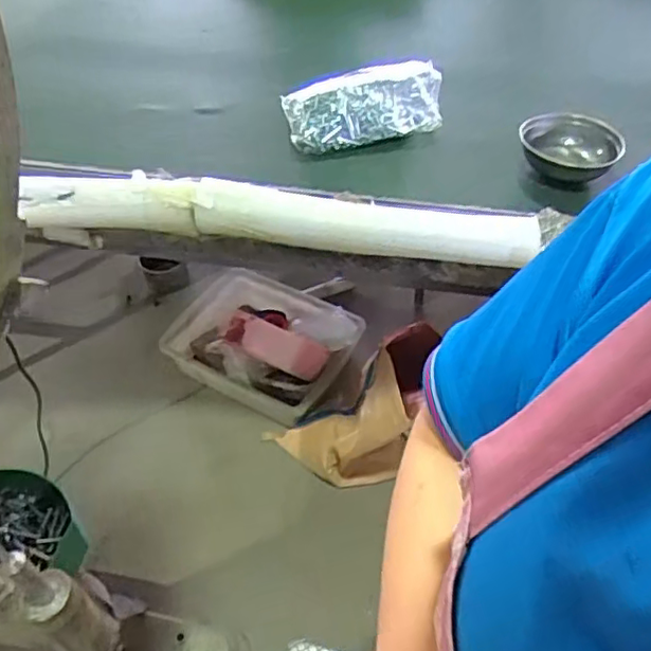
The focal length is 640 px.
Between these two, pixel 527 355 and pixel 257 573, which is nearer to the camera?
pixel 527 355

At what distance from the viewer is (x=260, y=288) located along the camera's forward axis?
213.0 centimetres

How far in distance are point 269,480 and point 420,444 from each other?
1.475 meters

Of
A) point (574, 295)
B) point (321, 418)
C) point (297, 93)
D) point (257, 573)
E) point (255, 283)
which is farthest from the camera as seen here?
point (255, 283)

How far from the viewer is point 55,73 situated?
4.468 ft

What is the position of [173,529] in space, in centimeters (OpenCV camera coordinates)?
(-39.8, 53.4, 170.7)

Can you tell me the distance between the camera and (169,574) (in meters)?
1.486

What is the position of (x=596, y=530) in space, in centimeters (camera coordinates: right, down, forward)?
(8.8, 6.7, 20.9)

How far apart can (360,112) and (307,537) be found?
964 mm

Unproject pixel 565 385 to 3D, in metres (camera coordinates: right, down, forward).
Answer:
(0.092, 0.023, 0.243)

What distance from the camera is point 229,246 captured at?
3.275 feet

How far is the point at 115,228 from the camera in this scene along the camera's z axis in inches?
40.06

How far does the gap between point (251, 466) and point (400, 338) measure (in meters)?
0.567

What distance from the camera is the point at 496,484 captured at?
0.250 metres

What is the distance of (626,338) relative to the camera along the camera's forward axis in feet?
0.755

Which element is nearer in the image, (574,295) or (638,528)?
(638,528)

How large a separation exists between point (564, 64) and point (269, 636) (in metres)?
1.364

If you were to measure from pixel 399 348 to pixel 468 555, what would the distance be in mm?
1395

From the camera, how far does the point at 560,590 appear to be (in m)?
0.210

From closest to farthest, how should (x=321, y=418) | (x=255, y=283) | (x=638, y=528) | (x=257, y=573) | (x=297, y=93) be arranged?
1. (x=638, y=528)
2. (x=297, y=93)
3. (x=257, y=573)
4. (x=321, y=418)
5. (x=255, y=283)

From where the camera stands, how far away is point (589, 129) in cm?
101.8

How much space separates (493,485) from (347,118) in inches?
36.80

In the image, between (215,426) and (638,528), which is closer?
(638,528)
